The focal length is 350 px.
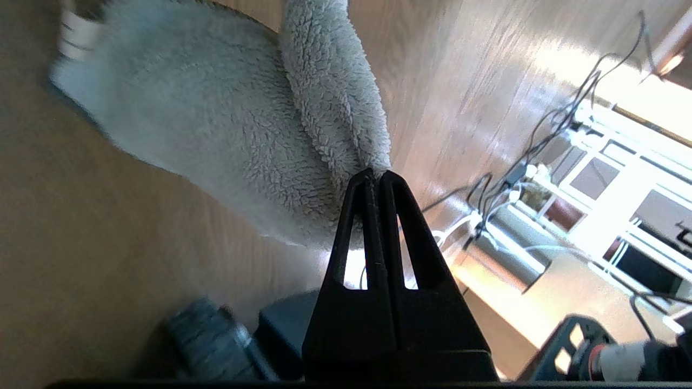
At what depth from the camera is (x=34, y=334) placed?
11.97 inches

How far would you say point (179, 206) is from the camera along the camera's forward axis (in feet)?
1.105

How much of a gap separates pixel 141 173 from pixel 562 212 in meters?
1.507

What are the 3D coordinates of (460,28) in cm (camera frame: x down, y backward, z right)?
(-24.2, -49.5, 16.2)

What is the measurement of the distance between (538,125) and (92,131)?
4.064 feet

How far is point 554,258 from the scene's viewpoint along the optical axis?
1358 millimetres

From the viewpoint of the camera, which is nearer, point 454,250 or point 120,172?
point 120,172

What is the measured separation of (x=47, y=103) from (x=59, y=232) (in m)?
0.106

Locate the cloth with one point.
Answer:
(227, 135)

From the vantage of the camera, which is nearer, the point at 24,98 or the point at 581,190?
the point at 24,98

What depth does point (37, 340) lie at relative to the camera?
12.22 inches

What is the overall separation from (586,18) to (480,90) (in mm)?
428

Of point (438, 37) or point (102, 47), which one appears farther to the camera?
point (438, 37)

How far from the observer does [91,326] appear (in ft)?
1.136

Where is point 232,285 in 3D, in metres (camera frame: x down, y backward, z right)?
(0.117, -0.475, -0.154)

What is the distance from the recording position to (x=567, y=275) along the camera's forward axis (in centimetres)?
135.7

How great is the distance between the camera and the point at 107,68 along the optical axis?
0.195m

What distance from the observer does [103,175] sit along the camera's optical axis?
0.267 meters
